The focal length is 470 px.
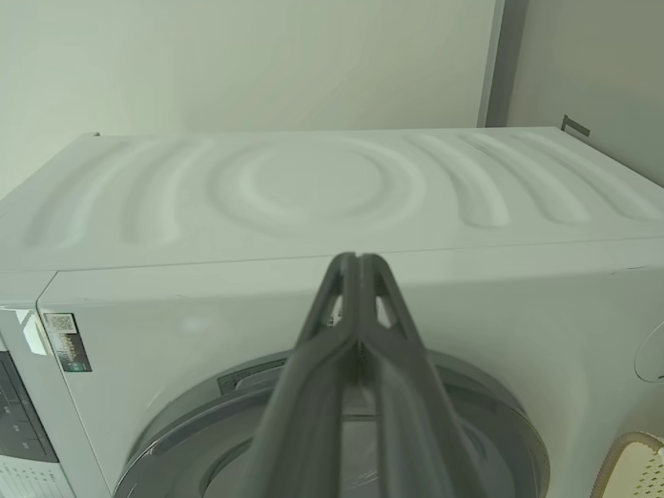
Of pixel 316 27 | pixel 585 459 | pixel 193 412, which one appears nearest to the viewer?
pixel 193 412

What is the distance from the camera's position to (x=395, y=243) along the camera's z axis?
44.8 centimetres

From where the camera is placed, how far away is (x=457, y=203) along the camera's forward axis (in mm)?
524

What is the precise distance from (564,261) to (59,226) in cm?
48.1

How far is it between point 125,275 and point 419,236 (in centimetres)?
27.1

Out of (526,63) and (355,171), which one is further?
(526,63)

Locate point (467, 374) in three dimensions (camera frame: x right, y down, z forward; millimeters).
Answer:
(125, 116, 442)

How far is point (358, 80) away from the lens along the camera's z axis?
2.865ft

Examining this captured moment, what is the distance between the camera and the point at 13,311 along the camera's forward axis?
1.187ft

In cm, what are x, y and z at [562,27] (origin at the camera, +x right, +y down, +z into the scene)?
(40.9, -39.6, 80.3)

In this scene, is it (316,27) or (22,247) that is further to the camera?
(316,27)

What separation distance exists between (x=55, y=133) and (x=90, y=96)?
0.323 ft

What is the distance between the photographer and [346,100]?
0.888 metres

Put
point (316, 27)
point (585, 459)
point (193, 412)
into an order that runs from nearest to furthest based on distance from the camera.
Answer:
point (193, 412) → point (585, 459) → point (316, 27)

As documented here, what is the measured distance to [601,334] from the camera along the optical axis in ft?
1.448

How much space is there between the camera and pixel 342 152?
65.9 cm

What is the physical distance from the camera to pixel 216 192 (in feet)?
1.748

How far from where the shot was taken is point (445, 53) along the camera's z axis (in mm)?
865

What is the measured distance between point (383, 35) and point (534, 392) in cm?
66.0

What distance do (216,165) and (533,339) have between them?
0.417 meters

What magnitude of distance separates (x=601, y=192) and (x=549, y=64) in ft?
1.373

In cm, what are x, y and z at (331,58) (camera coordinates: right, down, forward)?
(-0.3, -35.4, 85.1)

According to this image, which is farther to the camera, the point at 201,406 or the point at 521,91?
the point at 521,91
